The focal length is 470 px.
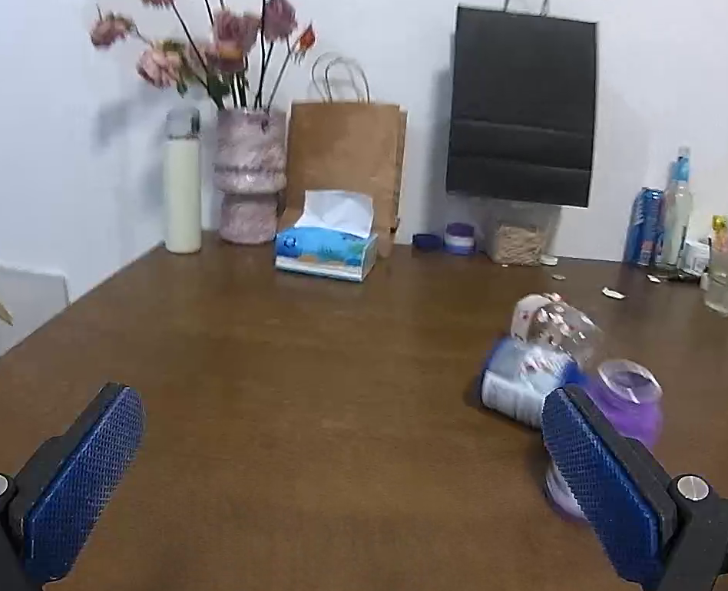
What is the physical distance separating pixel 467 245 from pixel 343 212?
0.891 feet

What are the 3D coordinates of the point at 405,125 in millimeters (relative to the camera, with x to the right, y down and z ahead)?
(76, -298, 794)

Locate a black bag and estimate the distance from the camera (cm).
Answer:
(522,114), 70.0 cm

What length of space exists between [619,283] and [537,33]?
457 mm

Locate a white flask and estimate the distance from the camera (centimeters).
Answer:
(184,191), 70.4 centimeters

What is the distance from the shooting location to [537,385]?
13.90 inches

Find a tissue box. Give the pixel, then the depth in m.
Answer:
[326, 245], 0.667 m

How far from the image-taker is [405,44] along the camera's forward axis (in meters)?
0.770

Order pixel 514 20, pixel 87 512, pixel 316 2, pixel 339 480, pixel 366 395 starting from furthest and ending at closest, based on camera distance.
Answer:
1. pixel 316 2
2. pixel 514 20
3. pixel 366 395
4. pixel 339 480
5. pixel 87 512

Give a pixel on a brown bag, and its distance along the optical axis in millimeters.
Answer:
(345, 160), 786 millimeters

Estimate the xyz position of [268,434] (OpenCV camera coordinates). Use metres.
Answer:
(-0.072, 0.108, 0.346)

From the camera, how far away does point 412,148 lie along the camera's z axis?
84.2cm

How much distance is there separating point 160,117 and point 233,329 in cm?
57.1

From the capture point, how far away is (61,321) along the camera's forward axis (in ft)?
1.512

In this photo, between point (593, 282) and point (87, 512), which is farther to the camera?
point (593, 282)

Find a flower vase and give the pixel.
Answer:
[249,176]

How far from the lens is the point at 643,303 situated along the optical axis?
670 millimetres

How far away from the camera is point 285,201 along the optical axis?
2.766ft

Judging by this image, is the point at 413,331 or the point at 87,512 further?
the point at 413,331

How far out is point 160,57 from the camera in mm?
601

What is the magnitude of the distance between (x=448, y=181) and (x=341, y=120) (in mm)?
213

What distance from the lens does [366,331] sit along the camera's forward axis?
53.3cm
